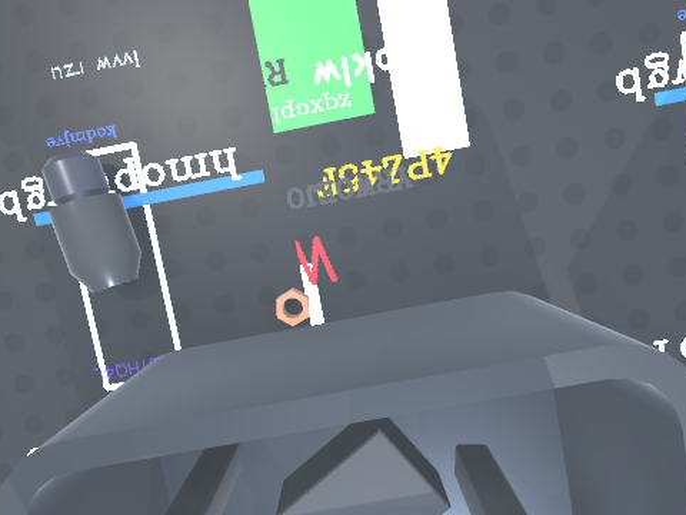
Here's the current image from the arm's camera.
As the gripper's camera sees it, which way, up or down, to aim at the nut? Should be up.
Q: in the gripper's own frame, how should the end effector translate to align with the plug? Roughly 7.0 centimeters to the left and 6.9 centimeters up.
Lining up with the block located at 365,477 — what's the left/right and up/down move for the gripper? Translate 0.5 centimeters to the right and 0.1 centimeters down.
Should the hand be moved left or right to match up with the nut? From what I can see, left.
how far in front of the tool tip is the nut, along the approach 0.8 centimeters ahead.
Right or left: which way to slide the gripper toward point 386,140? Right for point 386,140.
Distance and direction, both horizontal and vertical, from the gripper's aim to point 488,193? 4.2 centimeters to the right and 7.7 centimeters up, roughly.
